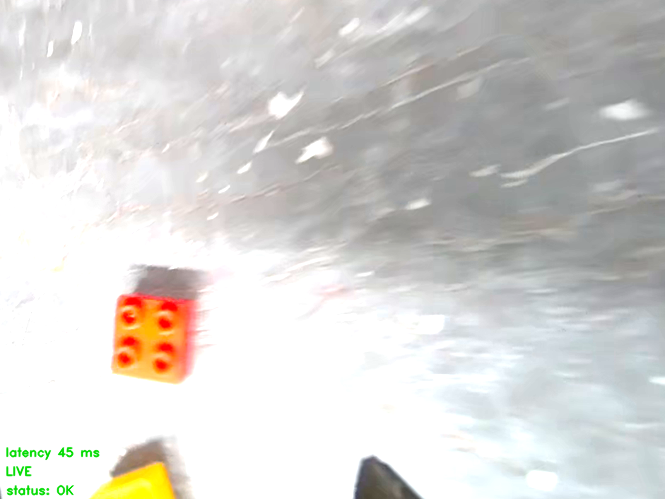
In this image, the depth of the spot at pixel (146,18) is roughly 0.211 m.
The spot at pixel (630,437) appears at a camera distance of 0.218 m.
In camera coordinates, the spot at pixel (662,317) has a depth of 0.219 m.
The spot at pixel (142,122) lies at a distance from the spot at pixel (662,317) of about 0.216 m.
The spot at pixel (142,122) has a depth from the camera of 0.210 m.
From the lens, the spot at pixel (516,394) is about 0.216 m away.
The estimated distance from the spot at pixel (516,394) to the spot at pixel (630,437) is 0.037 m.
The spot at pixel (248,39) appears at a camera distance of 0.213 m.
